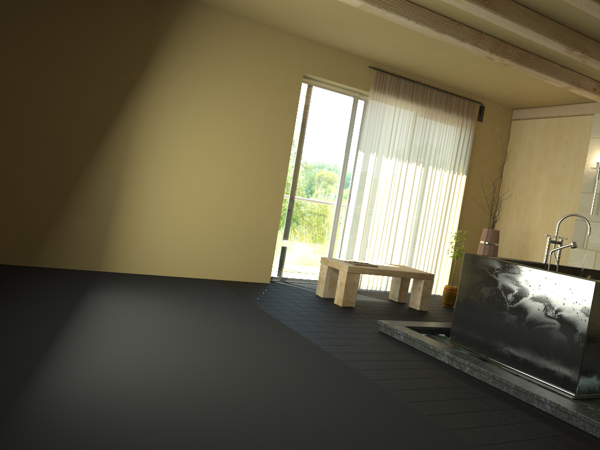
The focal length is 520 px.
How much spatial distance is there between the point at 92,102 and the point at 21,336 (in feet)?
8.36

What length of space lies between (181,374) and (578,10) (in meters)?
3.73

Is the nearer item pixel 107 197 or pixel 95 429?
pixel 95 429

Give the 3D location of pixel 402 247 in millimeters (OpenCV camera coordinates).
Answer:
(1268, 378, 6444)

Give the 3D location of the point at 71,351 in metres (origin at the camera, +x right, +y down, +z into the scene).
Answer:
(-1.17, 0.69, 2.65)

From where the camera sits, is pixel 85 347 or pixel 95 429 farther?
pixel 85 347

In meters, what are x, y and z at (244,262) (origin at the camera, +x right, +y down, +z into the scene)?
(-0.59, 0.48, 5.50)

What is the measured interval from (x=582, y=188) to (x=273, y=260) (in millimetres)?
3539

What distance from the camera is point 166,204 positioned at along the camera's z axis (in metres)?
5.05

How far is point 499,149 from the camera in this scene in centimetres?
712

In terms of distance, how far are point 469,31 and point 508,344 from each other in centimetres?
262

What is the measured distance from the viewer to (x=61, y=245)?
465cm

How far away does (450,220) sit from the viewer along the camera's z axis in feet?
22.2

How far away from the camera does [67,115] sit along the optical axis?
456cm

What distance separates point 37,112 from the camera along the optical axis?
14.6 feet

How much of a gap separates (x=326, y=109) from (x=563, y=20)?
2.62 metres

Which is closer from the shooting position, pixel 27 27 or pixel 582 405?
pixel 582 405

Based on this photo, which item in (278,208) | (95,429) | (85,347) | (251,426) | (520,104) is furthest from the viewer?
(520,104)

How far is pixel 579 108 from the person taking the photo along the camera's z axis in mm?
6304

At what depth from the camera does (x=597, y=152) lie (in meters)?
5.71

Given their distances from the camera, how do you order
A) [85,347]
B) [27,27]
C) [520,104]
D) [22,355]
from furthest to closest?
1. [520,104]
2. [27,27]
3. [85,347]
4. [22,355]

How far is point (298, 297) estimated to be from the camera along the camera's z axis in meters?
5.13

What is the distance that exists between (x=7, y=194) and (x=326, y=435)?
361 cm
